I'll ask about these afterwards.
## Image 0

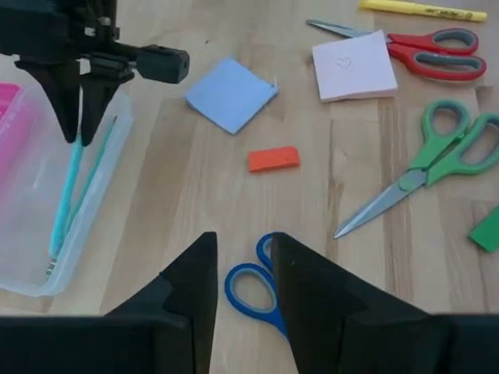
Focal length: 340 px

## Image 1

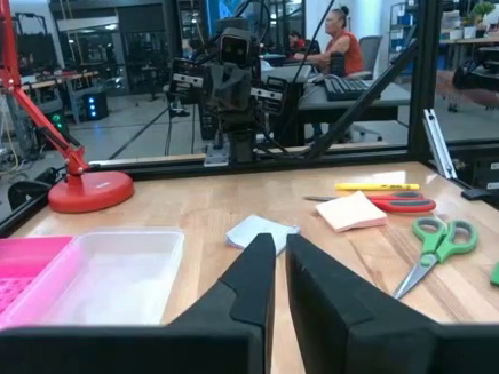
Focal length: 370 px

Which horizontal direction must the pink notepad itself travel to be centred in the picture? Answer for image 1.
Left.
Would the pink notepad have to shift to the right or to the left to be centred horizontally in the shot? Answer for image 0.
Left.
